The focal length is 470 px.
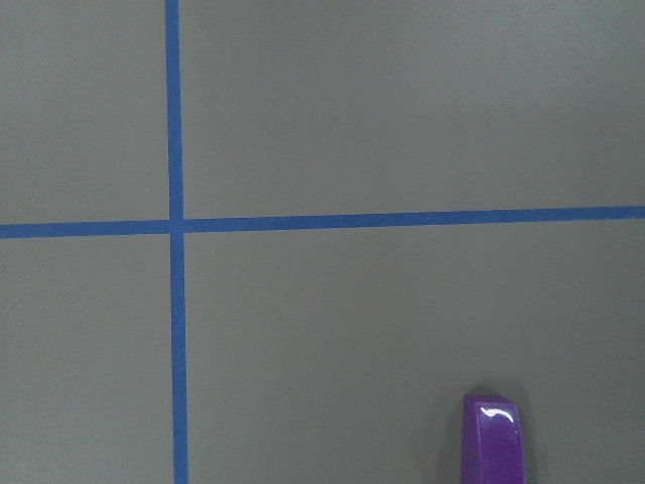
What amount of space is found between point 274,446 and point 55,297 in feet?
0.625

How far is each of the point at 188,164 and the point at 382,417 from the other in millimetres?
236

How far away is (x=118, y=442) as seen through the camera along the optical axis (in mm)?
334

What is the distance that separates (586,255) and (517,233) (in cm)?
5.7

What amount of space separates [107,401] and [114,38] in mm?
266

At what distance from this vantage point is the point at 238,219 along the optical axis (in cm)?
34.7

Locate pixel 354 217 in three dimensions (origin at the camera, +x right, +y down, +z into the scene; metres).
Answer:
(0.023, -0.021, 0.352)

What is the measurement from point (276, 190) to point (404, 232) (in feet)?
0.332

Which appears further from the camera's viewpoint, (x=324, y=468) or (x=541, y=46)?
(x=541, y=46)

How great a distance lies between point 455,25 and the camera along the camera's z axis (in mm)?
364

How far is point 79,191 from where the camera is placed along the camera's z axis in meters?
0.341

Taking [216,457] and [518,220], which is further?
[518,220]

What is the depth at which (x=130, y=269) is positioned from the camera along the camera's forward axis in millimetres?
340

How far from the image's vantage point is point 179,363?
1.114ft

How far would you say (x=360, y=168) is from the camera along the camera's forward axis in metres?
0.354

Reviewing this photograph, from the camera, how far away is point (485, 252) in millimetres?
358

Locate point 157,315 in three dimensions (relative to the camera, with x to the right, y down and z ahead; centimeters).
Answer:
(-12.0, 5.1, 34.0)

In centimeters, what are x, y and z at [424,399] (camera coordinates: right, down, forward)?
(7.6, 11.6, 35.0)

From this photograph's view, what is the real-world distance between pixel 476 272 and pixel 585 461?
0.166 meters

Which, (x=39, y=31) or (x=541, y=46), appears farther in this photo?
(x=541, y=46)

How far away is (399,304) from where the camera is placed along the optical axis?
35.2 cm
